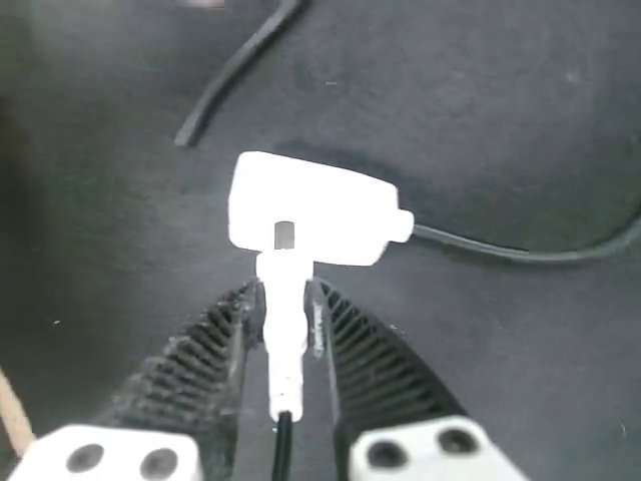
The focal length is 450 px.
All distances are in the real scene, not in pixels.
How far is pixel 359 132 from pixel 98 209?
0.098 meters

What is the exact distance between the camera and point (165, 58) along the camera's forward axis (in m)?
0.145

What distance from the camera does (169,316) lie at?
0.599 ft

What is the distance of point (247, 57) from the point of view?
144mm

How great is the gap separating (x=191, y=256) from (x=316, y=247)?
0.054m

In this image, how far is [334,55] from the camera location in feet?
0.468

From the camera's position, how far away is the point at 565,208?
0.158m

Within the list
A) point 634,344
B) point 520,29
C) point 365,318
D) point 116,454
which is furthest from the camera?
point 634,344

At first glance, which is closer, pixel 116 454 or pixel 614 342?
pixel 116 454

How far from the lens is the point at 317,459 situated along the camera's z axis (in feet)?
0.686

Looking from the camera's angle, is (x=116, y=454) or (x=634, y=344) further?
(x=634, y=344)

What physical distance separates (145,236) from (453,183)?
11.3 cm

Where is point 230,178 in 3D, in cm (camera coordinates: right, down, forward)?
(-3.0, -1.9, 15.9)

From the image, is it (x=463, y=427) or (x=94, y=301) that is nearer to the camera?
(x=463, y=427)

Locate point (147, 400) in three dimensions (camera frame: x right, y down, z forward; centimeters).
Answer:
(-3.1, 3.1, 8.5)

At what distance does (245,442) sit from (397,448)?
15.0cm

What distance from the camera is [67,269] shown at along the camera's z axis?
6.92 inches

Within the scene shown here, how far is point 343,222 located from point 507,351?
0.094 meters

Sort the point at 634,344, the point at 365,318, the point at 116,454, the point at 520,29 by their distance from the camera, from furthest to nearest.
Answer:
the point at 634,344
the point at 520,29
the point at 365,318
the point at 116,454

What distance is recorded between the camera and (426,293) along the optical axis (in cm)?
17.4

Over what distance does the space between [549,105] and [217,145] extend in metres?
0.109

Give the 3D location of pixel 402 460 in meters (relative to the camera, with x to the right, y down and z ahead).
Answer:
(0.014, 0.037, 0.075)

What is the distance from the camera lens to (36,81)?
0.150m
